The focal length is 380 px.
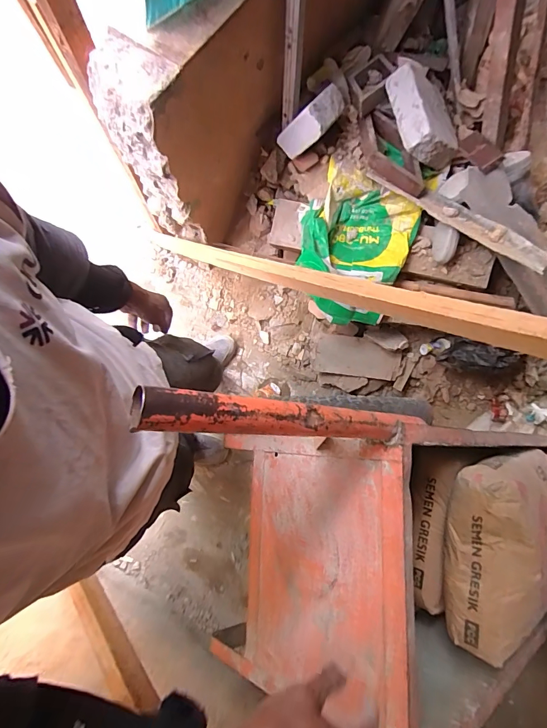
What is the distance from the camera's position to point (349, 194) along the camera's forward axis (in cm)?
111.4

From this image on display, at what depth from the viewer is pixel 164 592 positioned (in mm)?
1294

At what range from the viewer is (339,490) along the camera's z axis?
2.125ft

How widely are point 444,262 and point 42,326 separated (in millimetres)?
1088

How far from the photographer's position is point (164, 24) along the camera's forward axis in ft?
2.436

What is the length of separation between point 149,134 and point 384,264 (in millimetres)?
690

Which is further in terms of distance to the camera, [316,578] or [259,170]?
[259,170]

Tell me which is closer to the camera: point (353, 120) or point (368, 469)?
point (368, 469)

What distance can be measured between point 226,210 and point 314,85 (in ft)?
1.492

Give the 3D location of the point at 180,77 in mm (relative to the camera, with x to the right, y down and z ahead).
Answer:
(-181, -560, 738)

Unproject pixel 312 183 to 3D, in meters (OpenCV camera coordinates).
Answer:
(0.118, -0.550, 1.150)

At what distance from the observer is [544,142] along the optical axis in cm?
112.9

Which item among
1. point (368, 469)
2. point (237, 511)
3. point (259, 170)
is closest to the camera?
point (368, 469)

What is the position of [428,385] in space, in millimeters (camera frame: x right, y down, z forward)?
(576, 80, 1403)

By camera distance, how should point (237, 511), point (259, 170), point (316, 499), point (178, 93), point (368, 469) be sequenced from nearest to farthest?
1. point (368, 469)
2. point (316, 499)
3. point (178, 93)
4. point (259, 170)
5. point (237, 511)

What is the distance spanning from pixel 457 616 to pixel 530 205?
109.1 cm

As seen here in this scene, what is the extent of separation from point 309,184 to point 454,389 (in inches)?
35.82

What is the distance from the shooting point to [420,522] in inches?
34.64

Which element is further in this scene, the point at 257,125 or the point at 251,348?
the point at 251,348

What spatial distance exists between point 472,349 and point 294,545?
2.952ft

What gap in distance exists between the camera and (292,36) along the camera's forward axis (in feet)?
2.887

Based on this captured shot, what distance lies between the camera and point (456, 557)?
30.26 inches

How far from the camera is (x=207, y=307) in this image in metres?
1.499
